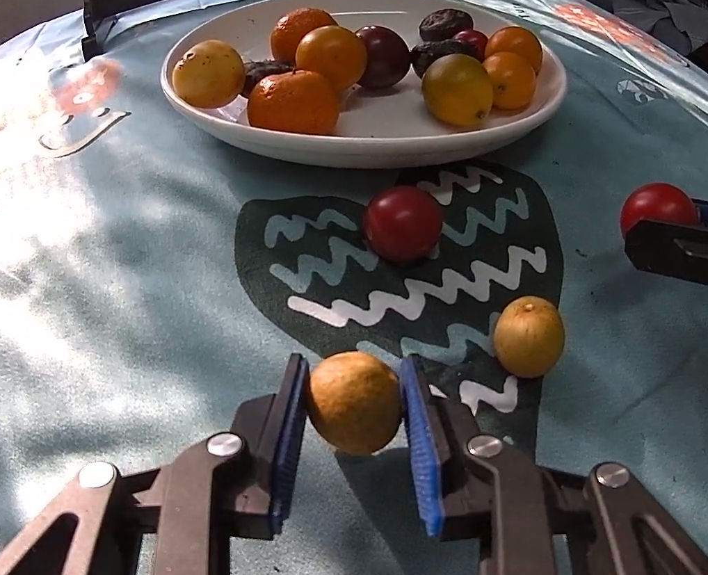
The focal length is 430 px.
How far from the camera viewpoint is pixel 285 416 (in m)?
0.094

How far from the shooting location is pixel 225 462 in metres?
0.074

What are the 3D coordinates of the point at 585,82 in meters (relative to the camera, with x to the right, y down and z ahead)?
(0.179, -0.154, 0.266)

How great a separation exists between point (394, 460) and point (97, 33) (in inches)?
18.47

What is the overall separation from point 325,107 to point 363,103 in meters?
0.055

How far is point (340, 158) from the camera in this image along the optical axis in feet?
0.567

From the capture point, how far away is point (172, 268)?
17.1 cm

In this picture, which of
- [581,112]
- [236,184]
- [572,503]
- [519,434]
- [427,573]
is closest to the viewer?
[572,503]

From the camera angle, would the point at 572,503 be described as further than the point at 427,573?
No

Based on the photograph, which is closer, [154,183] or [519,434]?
[519,434]

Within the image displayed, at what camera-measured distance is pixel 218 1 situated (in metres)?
0.405

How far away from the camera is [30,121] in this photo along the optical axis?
0.245 m

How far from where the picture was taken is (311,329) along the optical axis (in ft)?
0.512

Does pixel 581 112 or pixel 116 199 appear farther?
pixel 581 112

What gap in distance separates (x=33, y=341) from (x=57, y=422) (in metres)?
0.042

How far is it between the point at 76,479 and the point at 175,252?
0.414ft

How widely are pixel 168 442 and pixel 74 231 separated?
12.3cm

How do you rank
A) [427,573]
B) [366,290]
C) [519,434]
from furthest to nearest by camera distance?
[366,290], [519,434], [427,573]

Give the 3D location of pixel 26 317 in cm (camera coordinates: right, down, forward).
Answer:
(-14.6, 1.6, 15.0)

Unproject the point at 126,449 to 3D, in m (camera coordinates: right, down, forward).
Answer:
(-0.077, 0.056, 0.124)

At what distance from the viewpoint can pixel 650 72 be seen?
292 millimetres

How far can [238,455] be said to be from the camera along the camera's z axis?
0.076 metres

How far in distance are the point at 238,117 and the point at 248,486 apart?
20.4cm
